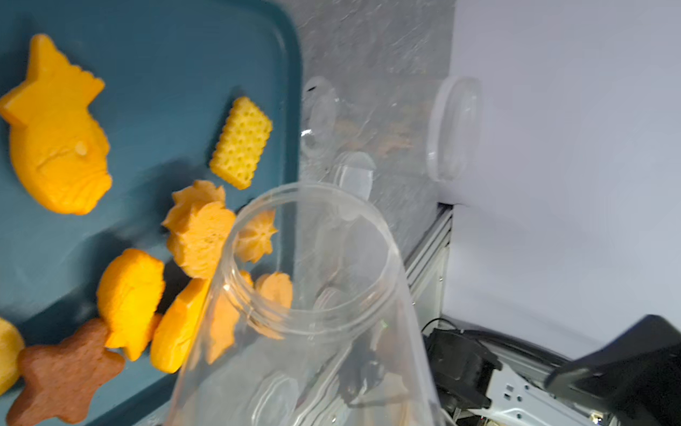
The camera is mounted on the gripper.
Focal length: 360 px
Q: Seen from the camera, which is farther off, pixel (145, 163) or pixel (673, 76)?
A: Pixel (673, 76).
Q: Seen from the camera, which is farther off, pixel (478, 241) or pixel (567, 130)?
A: Pixel (478, 241).
Q: Seen from the camera, which is farther off, pixel (468, 191) or pixel (623, 137)?
A: Pixel (468, 191).
Q: What is the distance between the camera and pixel (659, 162)?
A: Approximately 55.9 centimetres.
Q: If I drew a straight line from pixel (145, 163) to pixel (478, 241), how long would it be?
A: Approximately 68.2 centimetres.
